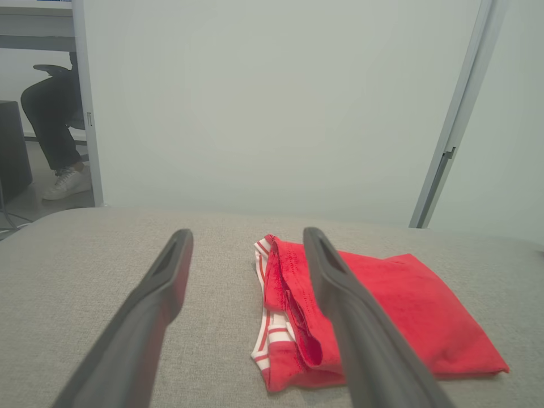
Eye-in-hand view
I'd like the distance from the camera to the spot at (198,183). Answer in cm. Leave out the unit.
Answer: 81.4
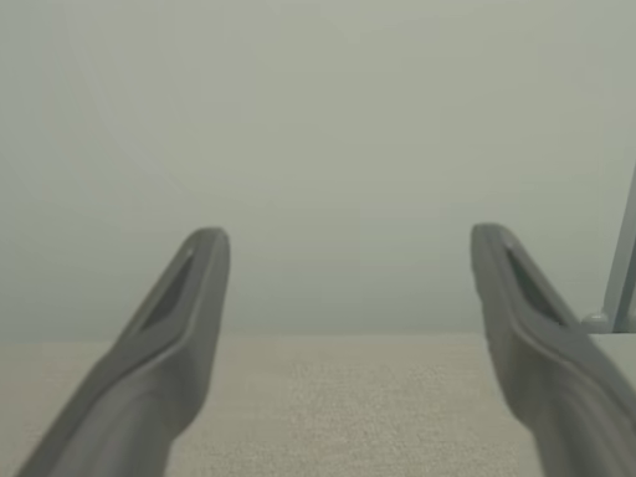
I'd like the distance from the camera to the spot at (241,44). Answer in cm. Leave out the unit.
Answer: 67.6
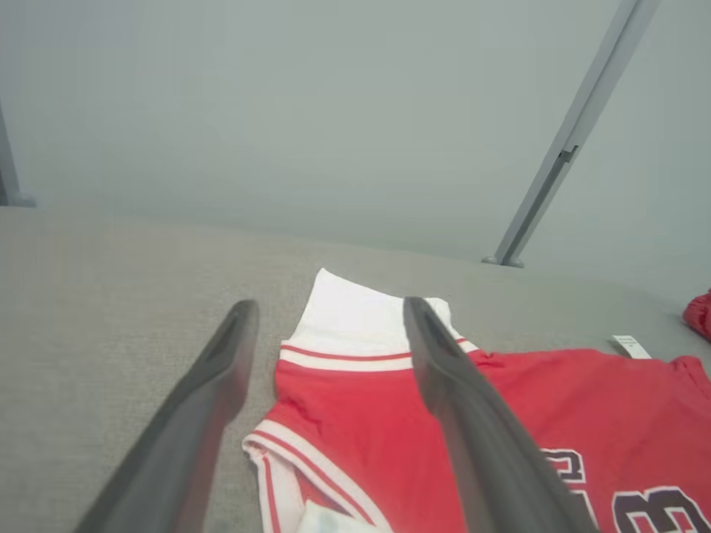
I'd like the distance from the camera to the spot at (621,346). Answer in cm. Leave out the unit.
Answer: 37.9
